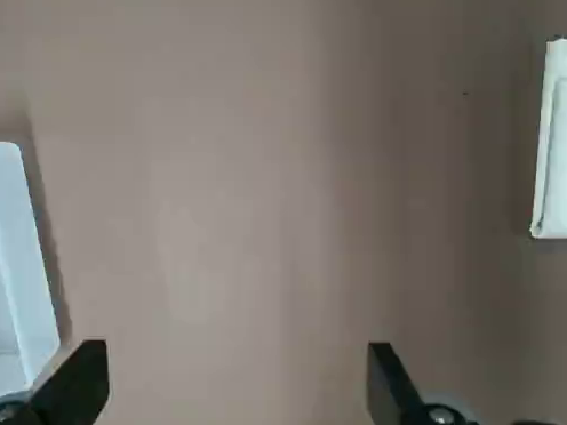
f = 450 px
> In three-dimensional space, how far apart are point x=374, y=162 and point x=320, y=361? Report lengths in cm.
29.3 cm
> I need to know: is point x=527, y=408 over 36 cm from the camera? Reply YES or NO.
YES
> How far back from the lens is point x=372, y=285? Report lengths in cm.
62.6 cm
